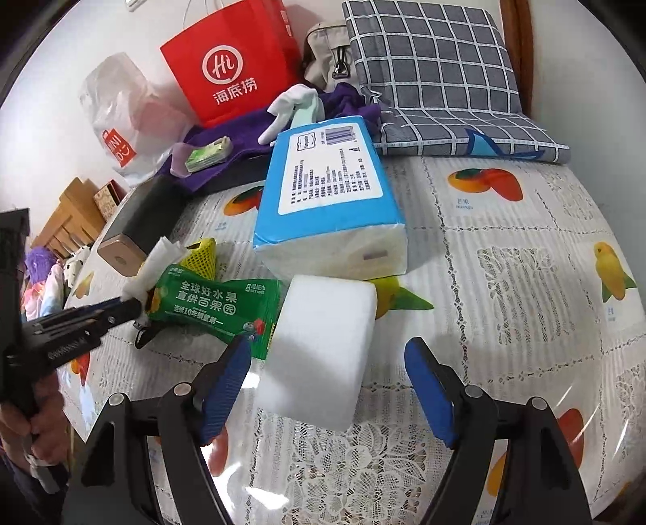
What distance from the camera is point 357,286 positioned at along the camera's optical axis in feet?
0.434

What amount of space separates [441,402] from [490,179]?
231 millimetres

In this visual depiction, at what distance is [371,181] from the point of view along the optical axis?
14.6cm

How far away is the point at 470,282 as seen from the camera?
6.03 inches

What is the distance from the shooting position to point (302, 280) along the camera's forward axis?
0.141 metres

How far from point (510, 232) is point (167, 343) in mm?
311

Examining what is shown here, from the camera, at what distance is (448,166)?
0.224m

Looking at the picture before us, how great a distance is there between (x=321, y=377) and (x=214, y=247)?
0.172m

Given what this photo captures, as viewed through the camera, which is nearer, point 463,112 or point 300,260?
point 300,260

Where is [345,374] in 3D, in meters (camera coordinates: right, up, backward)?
(0.008, -0.047, -0.112)

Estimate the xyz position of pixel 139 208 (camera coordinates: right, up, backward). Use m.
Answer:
(-0.223, 0.078, -0.225)

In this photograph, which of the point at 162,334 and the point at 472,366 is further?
the point at 162,334

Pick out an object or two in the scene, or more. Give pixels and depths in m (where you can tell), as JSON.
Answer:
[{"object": "white foam block", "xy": [323, 347], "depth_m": 0.120}, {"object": "cloth", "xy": [161, 258], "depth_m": 0.194}, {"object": "blue tissue pack", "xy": [327, 194], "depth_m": 0.147}, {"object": "checked cushion", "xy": [436, 72]}]

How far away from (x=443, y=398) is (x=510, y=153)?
0.289 metres

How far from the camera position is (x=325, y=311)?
12.9 cm

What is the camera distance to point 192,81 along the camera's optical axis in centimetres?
32.4

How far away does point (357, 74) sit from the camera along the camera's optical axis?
10.69 inches

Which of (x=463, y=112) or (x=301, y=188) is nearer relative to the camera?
(x=301, y=188)
